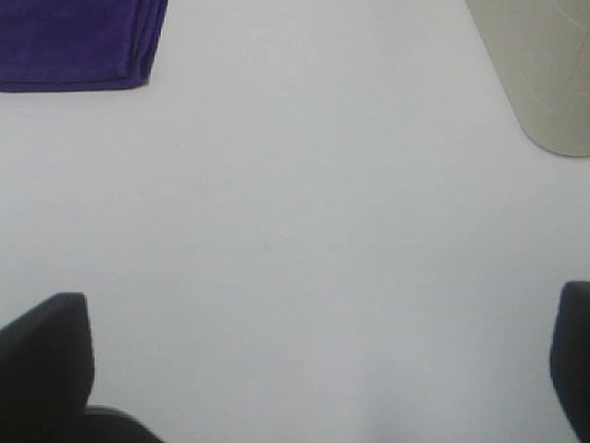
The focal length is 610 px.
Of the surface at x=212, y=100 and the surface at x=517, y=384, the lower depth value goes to the surface at x=517, y=384.
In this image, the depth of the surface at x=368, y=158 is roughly 400 millimeters.
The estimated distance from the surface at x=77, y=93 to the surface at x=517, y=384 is 342 millimeters.
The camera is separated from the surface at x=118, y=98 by 436 millimeters.
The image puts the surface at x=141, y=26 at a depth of 465 millimeters.
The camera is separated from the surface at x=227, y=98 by 430 millimeters.
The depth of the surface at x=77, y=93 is 440 millimeters.
